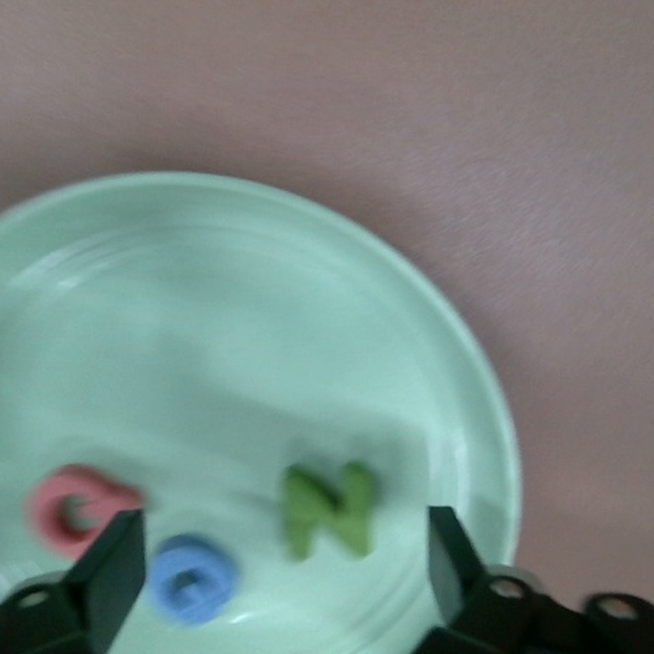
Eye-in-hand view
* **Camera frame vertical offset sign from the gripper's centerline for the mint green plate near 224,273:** Up
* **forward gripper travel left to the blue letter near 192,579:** 2 centimetres
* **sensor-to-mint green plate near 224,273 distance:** 17 centimetres
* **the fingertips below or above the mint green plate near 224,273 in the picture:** Below
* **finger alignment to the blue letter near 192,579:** 3 centimetres left; 3 centimetres down
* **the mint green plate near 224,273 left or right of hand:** Left
